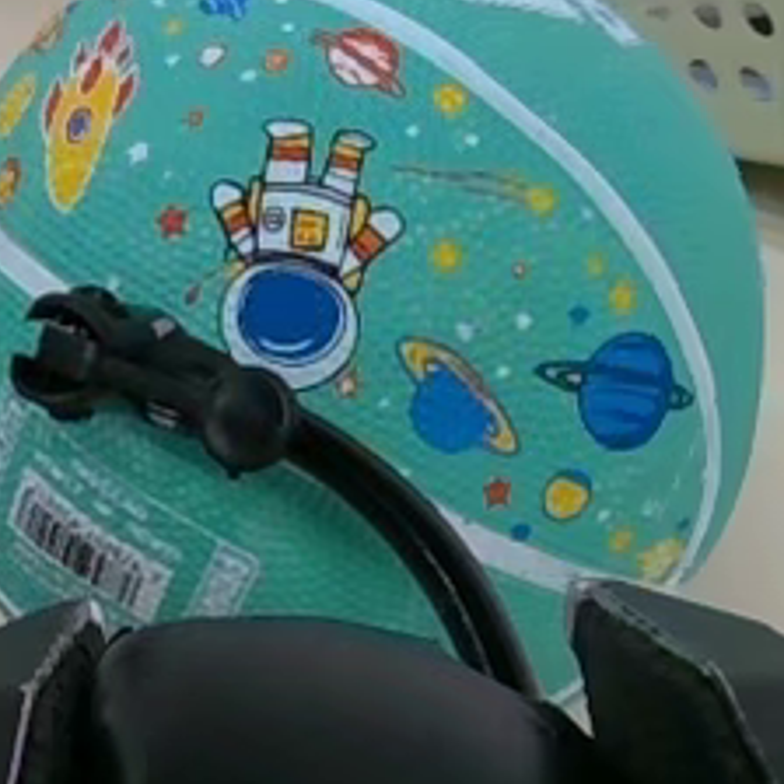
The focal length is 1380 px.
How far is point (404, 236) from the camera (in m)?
0.215
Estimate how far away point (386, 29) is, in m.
0.225
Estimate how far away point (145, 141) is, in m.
0.226
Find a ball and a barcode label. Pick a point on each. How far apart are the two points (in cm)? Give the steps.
Ball: at (362, 145), depth ≈ 21.8 cm
Barcode label: at (120, 575), depth ≈ 23.7 cm
Difference across the image ≈ 7.9 cm
Depth difference = 23.7 - 21.8 = 1.9 cm
Straight-line distance = √(difference across the image² + depth difference²) = √(7.9² + 1.9²) = 8.1 cm
